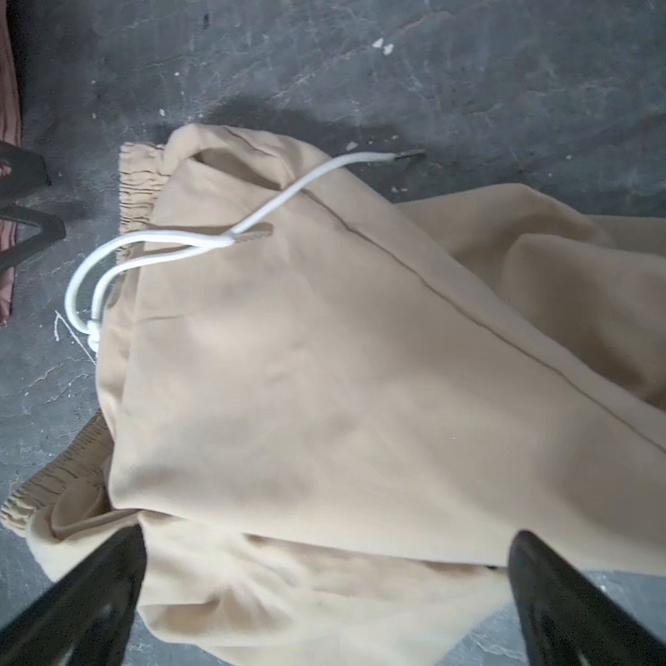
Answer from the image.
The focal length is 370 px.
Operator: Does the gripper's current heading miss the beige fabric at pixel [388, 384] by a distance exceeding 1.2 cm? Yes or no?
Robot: yes
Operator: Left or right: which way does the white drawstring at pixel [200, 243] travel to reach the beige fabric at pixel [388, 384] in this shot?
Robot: right
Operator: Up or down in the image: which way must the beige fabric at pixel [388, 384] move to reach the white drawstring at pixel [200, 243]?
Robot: up
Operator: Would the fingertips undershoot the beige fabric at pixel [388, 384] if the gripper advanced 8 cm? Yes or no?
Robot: no
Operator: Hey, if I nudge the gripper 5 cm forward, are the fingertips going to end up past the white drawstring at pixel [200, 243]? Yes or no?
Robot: no
